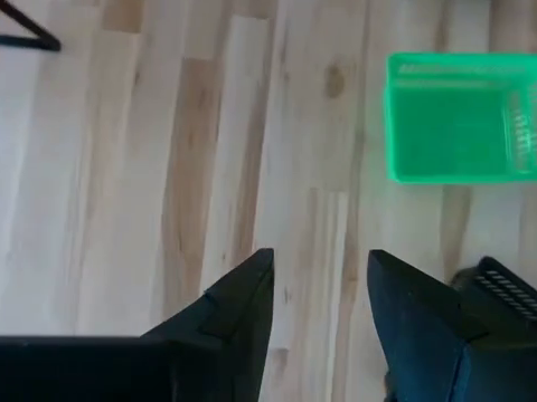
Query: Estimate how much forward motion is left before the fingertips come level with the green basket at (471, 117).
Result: The green basket at (471, 117) is 27.7 centimetres ahead.
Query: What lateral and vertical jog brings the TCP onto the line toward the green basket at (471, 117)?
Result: Move the gripper 16.8 centimetres to the right and 1.4 centimetres up.
